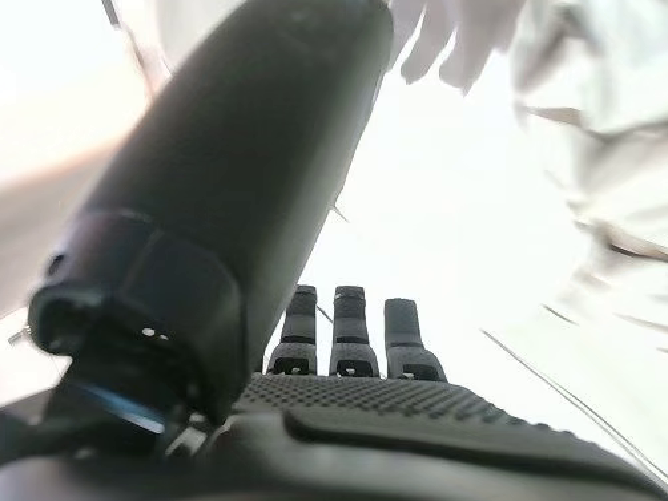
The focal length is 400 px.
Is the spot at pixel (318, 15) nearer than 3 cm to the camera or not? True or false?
false

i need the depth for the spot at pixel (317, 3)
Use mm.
68 mm

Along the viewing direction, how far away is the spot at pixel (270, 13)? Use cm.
6.4 cm

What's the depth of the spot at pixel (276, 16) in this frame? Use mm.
64 mm

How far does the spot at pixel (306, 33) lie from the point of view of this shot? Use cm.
6.4 cm

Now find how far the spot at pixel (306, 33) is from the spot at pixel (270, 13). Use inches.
0.3 in

